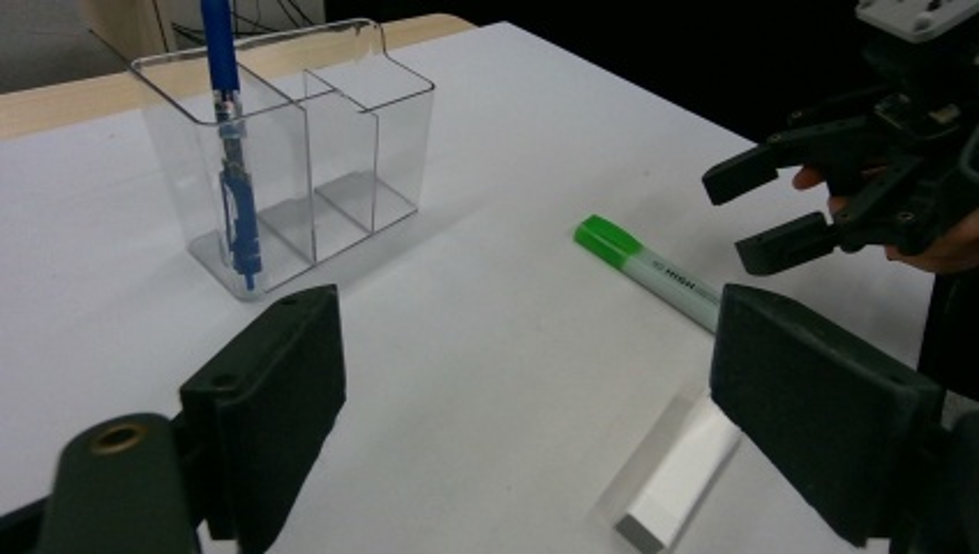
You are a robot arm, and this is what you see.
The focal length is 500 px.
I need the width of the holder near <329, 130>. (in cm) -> 13.2 cm
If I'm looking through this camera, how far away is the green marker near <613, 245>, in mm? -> 321 mm
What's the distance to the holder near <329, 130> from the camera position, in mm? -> 227 mm
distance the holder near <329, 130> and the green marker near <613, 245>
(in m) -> 0.185 m
